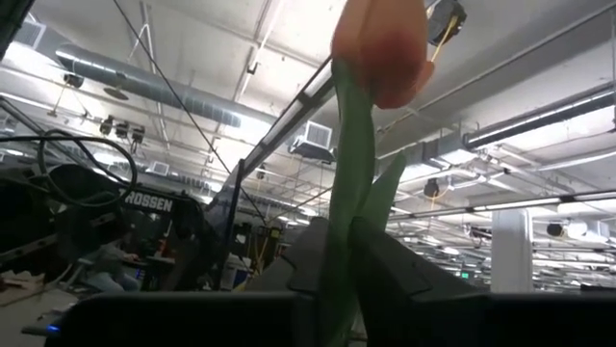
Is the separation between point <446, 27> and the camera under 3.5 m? Yes
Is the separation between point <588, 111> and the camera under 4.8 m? Yes
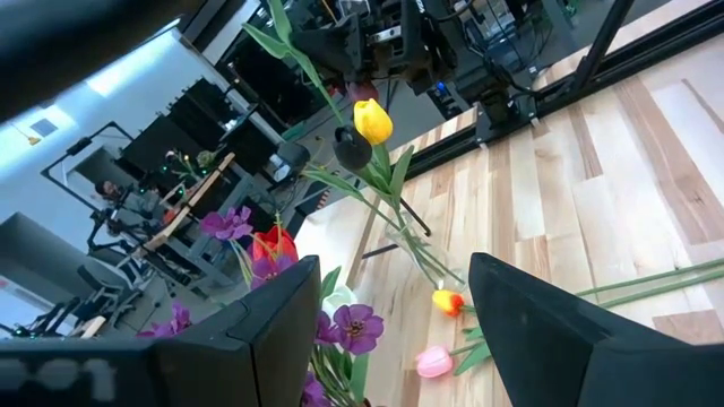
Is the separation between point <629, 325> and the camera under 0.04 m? No
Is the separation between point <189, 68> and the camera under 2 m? No
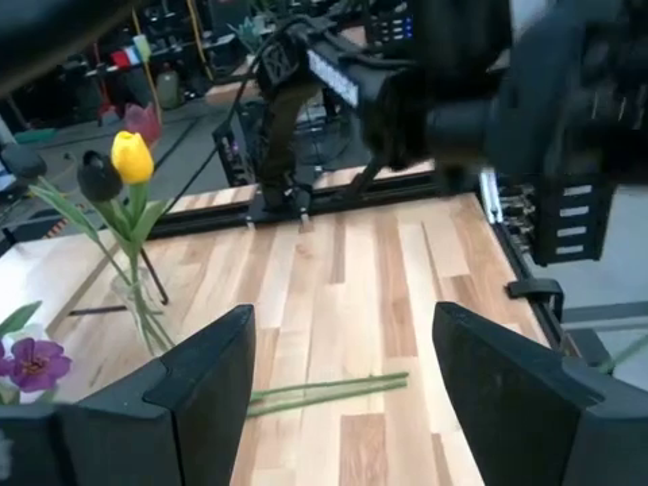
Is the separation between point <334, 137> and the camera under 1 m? No
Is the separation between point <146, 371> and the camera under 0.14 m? Yes
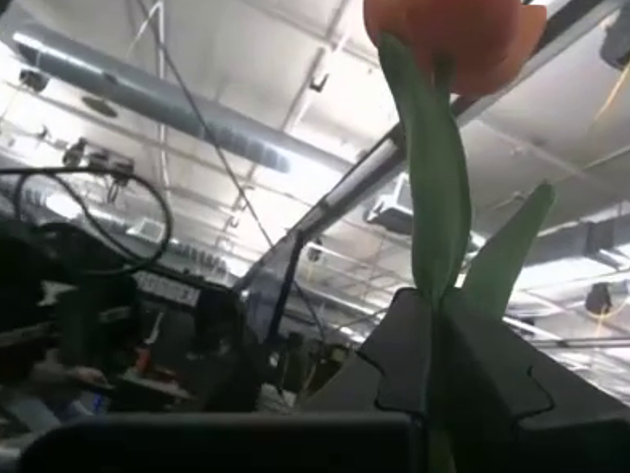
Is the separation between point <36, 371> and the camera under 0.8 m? Yes
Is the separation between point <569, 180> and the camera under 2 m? No
